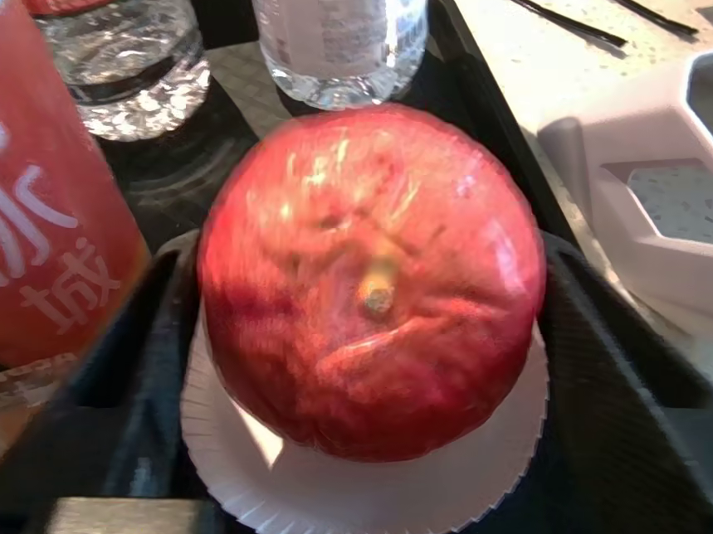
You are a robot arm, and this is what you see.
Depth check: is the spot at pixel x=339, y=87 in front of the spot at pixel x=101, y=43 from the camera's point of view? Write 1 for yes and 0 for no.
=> 0
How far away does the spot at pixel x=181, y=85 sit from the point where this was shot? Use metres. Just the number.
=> 0.232
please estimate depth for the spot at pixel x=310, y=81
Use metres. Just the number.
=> 0.229
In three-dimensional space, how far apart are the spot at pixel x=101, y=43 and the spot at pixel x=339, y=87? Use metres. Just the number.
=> 0.094
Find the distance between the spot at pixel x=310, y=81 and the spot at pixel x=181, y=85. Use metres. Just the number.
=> 0.057
